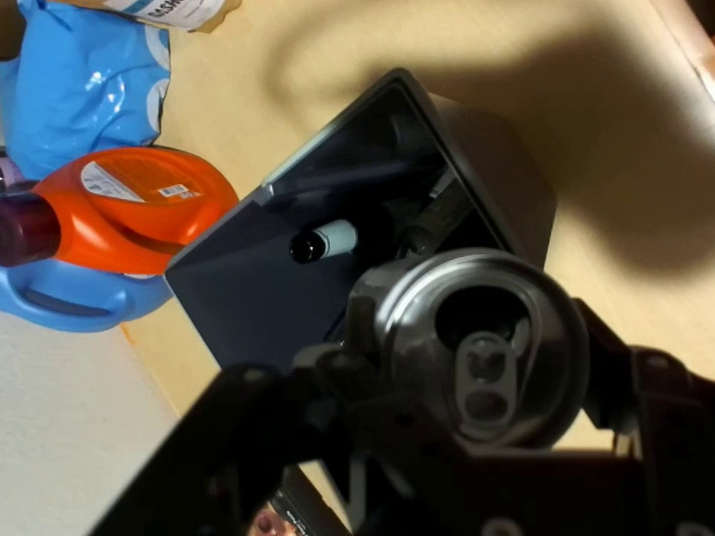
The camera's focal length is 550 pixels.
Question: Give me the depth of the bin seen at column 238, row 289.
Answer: 428 mm.

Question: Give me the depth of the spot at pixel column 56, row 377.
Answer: 810 mm.

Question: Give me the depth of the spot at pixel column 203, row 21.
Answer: 707 mm.

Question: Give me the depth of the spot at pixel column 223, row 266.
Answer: 425 mm.

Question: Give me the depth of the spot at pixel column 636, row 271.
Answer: 588 mm.

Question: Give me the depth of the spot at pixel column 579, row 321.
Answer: 142 mm.

